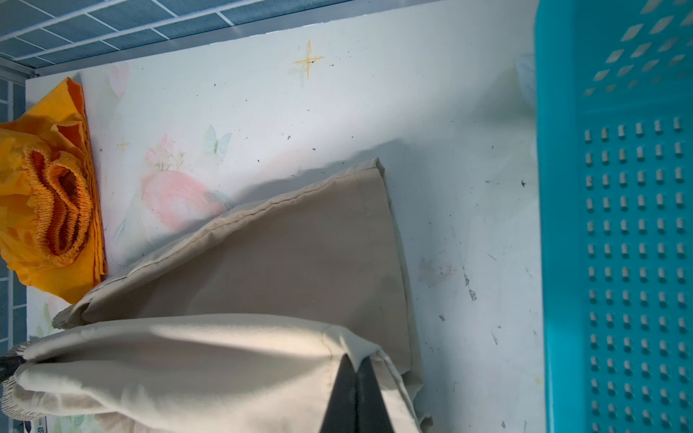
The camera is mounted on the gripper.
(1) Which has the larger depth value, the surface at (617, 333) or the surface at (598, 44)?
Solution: the surface at (617, 333)
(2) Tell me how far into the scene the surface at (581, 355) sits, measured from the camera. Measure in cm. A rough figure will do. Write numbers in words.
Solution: nine centimetres
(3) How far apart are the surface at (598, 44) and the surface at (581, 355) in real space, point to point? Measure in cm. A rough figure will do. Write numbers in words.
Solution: thirteen centimetres
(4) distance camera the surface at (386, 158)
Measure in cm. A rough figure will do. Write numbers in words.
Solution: twenty-three centimetres
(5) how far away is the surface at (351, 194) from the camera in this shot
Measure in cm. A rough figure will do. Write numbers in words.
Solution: twenty-four centimetres
